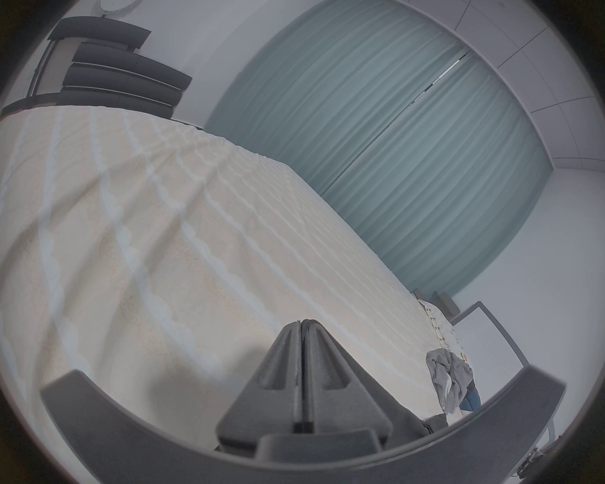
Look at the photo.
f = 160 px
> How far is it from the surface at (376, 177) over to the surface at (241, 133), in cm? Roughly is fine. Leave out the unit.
140
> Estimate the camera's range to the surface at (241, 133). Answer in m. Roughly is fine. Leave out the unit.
1.46
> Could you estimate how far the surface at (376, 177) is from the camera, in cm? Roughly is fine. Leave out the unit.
125
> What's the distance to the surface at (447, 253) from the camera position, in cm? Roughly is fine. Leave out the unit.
121
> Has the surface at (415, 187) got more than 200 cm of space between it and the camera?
no
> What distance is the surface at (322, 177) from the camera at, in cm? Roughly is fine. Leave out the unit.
137
